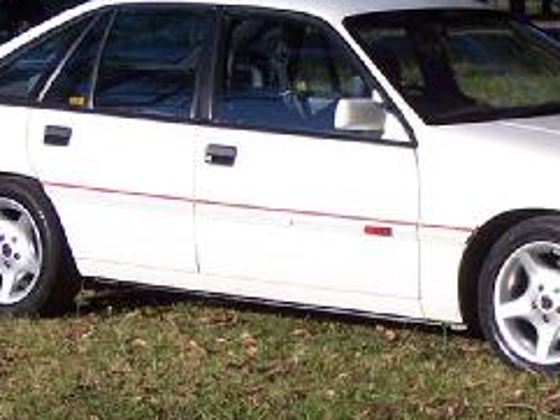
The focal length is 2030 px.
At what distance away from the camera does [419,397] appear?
7127 millimetres

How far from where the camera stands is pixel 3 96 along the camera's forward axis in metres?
8.94

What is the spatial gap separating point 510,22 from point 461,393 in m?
2.24

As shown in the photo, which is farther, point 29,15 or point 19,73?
point 29,15

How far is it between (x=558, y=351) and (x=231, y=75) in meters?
1.87

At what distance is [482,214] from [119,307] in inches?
85.7

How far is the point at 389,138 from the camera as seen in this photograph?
768cm

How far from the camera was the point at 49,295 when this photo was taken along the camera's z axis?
28.3 ft

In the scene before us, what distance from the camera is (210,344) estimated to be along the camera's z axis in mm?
8099

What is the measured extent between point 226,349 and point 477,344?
0.98 m

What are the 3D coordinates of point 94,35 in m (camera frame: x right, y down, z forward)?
(-0.80, -0.75, 8.79)

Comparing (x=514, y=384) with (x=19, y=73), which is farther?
(x=19, y=73)

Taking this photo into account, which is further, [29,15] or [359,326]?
[29,15]

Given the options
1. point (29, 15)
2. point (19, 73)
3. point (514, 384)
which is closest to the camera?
point (514, 384)

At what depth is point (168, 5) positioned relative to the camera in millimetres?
8618

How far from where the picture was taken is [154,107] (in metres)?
8.41

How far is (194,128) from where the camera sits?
26.9 ft

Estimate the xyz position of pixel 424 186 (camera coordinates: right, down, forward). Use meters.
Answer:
(0.53, -0.09, 7.52)

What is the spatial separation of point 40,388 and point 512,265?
5.78ft

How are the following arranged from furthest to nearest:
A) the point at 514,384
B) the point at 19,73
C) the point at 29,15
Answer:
the point at 29,15 > the point at 19,73 > the point at 514,384

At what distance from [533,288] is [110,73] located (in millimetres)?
2283

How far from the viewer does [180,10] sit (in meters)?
8.57

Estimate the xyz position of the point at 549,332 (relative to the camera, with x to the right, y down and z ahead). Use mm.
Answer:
(969, 443, 7283)
